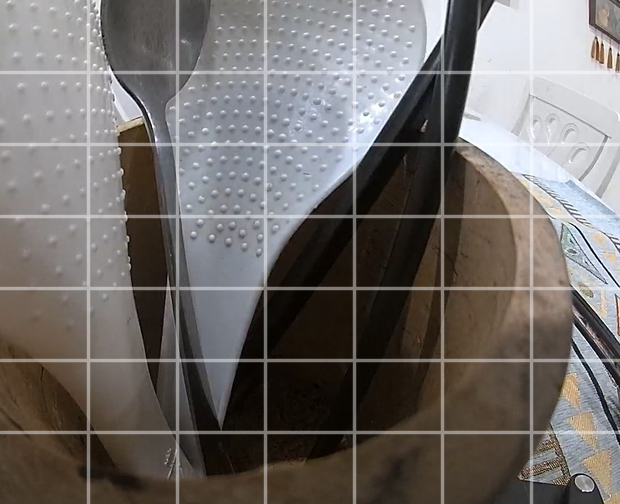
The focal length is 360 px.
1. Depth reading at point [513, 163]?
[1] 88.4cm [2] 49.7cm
2
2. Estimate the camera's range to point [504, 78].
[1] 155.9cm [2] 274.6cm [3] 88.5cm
3
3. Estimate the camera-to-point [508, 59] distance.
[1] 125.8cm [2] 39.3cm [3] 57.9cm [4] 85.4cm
4
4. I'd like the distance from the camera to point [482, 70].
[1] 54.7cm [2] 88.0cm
2
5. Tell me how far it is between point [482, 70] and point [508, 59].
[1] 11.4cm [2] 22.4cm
1
